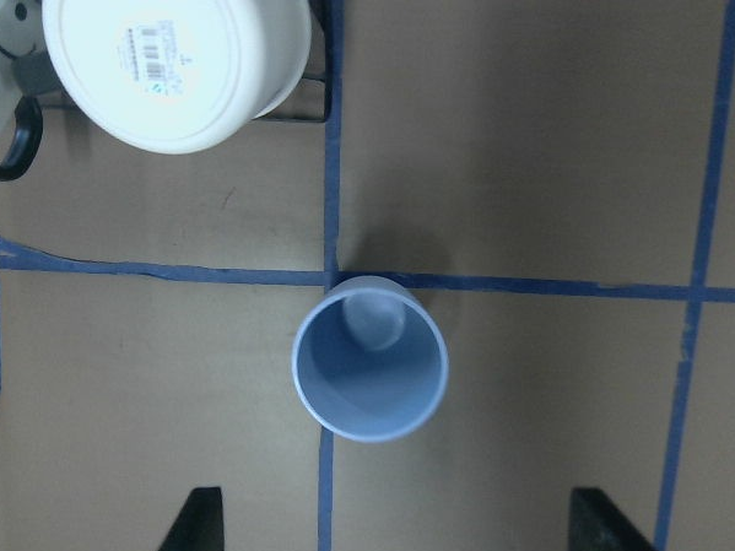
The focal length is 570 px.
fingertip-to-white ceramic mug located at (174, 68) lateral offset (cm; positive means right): -7.7
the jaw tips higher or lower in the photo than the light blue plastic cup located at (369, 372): lower
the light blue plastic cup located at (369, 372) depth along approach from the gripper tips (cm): 20.8
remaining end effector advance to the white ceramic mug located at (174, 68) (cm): 6.6
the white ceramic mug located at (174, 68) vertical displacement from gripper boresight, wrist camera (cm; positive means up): 13.6
